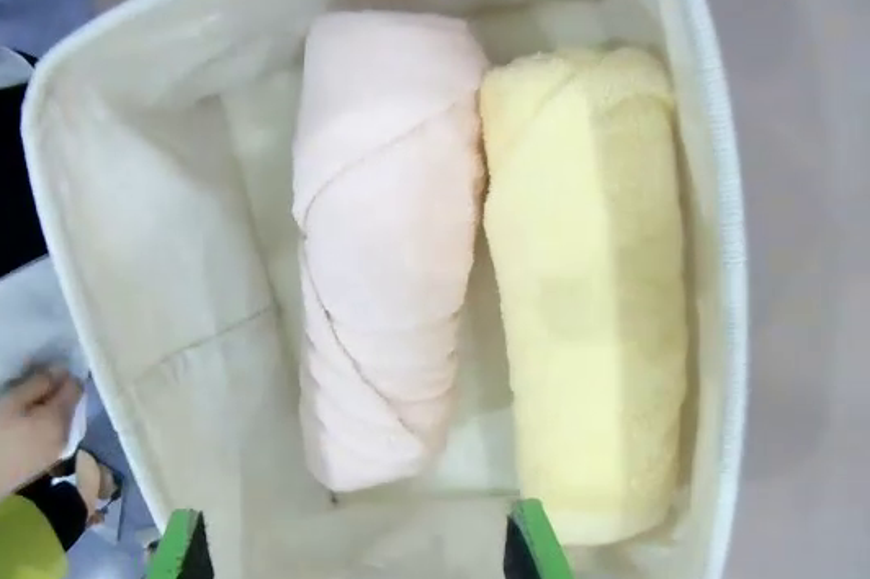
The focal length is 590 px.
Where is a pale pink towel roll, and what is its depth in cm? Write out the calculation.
Position in the image: (373, 237)
Opposite edges: (304, 249), (473, 256)
Size in the image = √((473 − 304)² + (256 − 249)²) = 169 px
True size ≈ 7.0 cm
Distance from the camera = focal length × true size / size in the image = 590 × 7.0 / 169 = 24.4 cm
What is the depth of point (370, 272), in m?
0.23
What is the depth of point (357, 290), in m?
0.24
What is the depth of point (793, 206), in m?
0.23
